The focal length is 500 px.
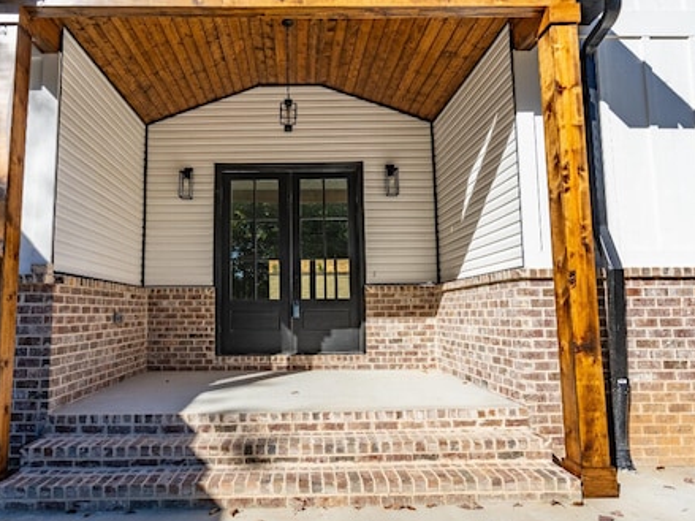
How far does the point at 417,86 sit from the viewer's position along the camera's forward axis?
5.15 metres

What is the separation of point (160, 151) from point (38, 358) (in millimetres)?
3001

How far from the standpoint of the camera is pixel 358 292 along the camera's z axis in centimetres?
557

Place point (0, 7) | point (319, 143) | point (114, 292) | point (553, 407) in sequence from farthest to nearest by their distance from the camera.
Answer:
point (319, 143) > point (114, 292) > point (553, 407) > point (0, 7)

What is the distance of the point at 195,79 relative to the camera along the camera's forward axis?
16.4ft

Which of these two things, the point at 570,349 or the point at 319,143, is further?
the point at 319,143

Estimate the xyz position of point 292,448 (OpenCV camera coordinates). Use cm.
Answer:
(-35, 118, 312)

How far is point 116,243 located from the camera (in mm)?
4582

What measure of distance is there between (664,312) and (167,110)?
4.93 m

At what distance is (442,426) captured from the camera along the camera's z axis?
3373mm

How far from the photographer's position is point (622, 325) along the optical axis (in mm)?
3716

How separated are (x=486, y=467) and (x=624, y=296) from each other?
5.27 feet

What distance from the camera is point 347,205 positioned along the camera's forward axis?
5730 mm

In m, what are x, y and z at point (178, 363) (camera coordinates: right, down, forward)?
(-1.82, 1.10, 5.23)

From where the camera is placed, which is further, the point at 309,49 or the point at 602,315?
the point at 309,49

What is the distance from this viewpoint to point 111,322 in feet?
14.1

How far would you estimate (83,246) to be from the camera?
385 centimetres

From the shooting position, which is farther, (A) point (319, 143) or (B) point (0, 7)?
(A) point (319, 143)

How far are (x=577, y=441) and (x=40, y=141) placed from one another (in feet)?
13.2

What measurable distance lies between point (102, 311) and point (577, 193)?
3658 millimetres

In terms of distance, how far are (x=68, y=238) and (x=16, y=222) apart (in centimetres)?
82

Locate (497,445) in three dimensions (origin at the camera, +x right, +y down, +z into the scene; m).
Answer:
(0.92, 1.16, 3.24)

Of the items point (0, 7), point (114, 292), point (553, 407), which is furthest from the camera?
point (114, 292)
